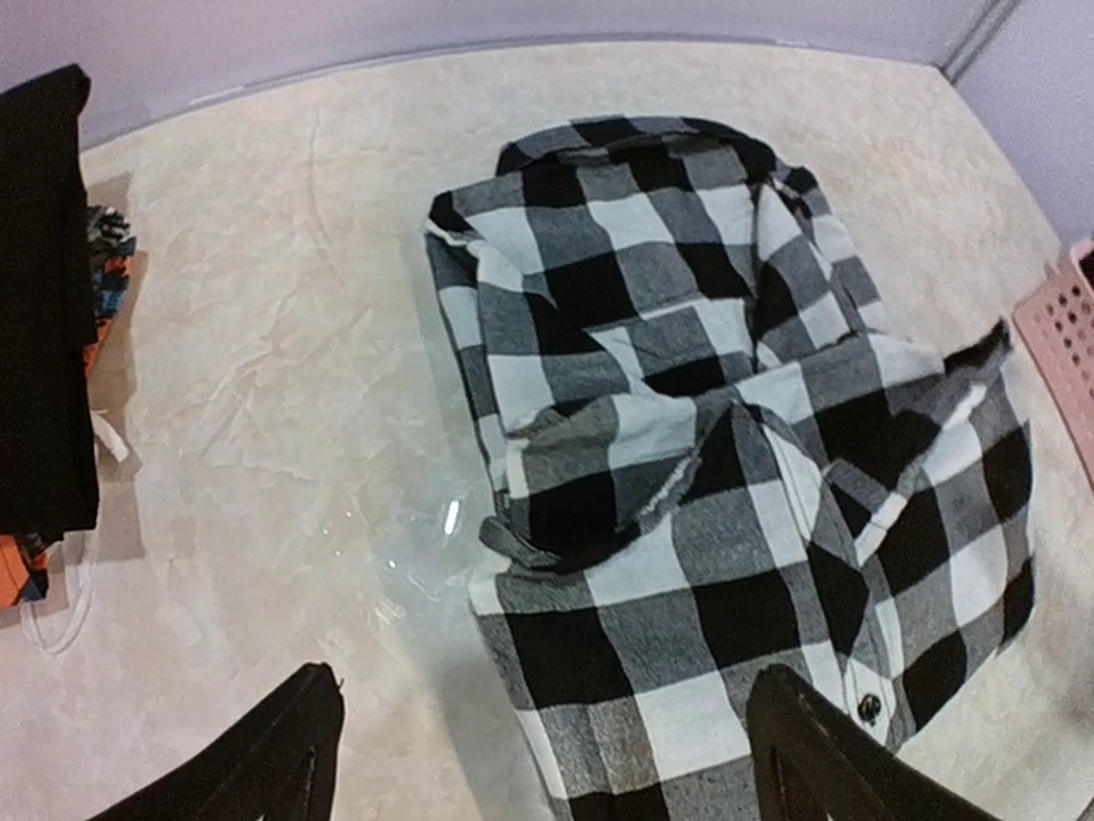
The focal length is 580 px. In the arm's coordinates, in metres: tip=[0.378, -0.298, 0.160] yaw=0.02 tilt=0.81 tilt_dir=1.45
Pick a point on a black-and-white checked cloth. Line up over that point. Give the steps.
Black-and-white checked cloth: at (746, 479)
Where the gripper would land: (498, 659)
Offset right in the image: about 0.106 m
Offset up in the image: about 0.073 m
Image right, in the arm's axes = (cos(yaw), sin(yaw)) = (cos(0.02), sin(0.02)) = (1.000, 0.020)
Image up, in the arm's axes = (-sin(yaw), cos(yaw)) = (-0.020, 1.000)
Move = offset right * image right + offset up * image up = 0.106 * (1.000, 0.020) + 0.073 * (-0.020, 1.000) = (0.105, 0.075) m
Target = tip + move = (0.378, -0.298) + (0.105, 0.075) = (0.483, -0.223) m
Length of the move = sqrt(0.105^2 + 0.075^2) = 0.129 m
Lined up before moving (within 0.02 m)? 0.129 >= 0.02, so no
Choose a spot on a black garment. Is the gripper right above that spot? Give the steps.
Black garment: at (47, 324)
Where the gripper would land: (498, 659)
Offset right in the image: about -0.201 m
Offset up in the image: about 0.112 m
Image right, in the arm's axes = (cos(yaw), sin(yaw)) = (cos(0.02), sin(0.02)) = (1.000, 0.020)
Image up, in the arm's axes = (-sin(yaw), cos(yaw)) = (-0.020, 1.000)
Move = offset right * image right + offset up * image up = -0.201 * (1.000, 0.020) + 0.112 * (-0.020, 1.000) = (-0.203, 0.108) m
Target = tip + move = (0.378, -0.298) + (-0.203, 0.108) = (0.175, -0.190) m
Length of the move = sqrt((-0.203)^2 + 0.108^2) = 0.230 m
Lined up (within 0.02 m)? 0.230 >= 0.02, so no
